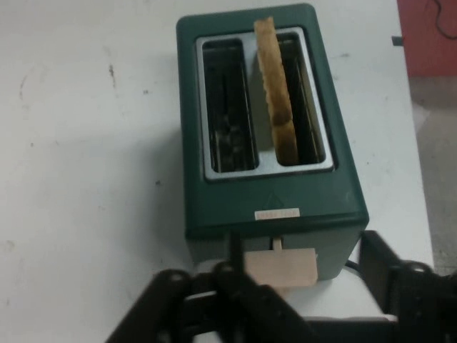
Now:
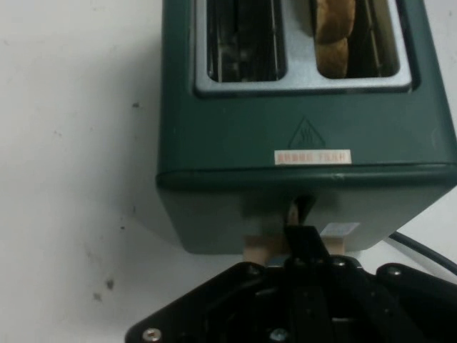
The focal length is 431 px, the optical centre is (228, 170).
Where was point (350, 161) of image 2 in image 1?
[299, 215]
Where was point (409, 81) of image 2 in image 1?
[332, 164]
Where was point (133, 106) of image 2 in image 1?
[156, 183]
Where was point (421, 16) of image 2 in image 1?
[339, 123]
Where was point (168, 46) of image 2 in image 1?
[187, 153]
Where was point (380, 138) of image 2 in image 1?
[316, 200]
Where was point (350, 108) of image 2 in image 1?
[298, 183]
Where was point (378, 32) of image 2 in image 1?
[314, 134]
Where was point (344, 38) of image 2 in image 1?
[292, 142]
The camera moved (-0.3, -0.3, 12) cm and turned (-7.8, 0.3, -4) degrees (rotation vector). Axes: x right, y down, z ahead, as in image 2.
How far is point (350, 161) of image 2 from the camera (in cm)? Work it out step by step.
In image 1: (299, 215)
Lens distortion: small
Corrected for the turn = (299, 215) rotated by (7.8, -0.3, 4) degrees = (295, 161)
Disparity in x = 295 - 350 = -55 px
Pixels from centre = 295 - 228 = 67 px
Depth = (focal length * move right - pixels from centre * move ahead) / disparity = (431 * (-0.3) - 67 * 12) / (-55) = (-129.3 - 804) / (-55) = -933.3 / (-55) = 17.0 cm
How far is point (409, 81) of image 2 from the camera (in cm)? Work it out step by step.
In image 1: (332, 164)
Lens distortion: small
Corrected for the turn = (332, 164) rotated by (7.8, -0.3, 4) degrees = (333, 112)
Disparity in x = 333 - 409 = -76 px
Pixels from centre = 333 - 228 = 105 px
Depth = (focal length * move right - pixels from centre * move ahead) / disparity = (431 * (-0.3) - 105 * 12) / (-76) = (-129.3 - 1260) / (-76) = -1389.3 / (-76) = 18.3 cm
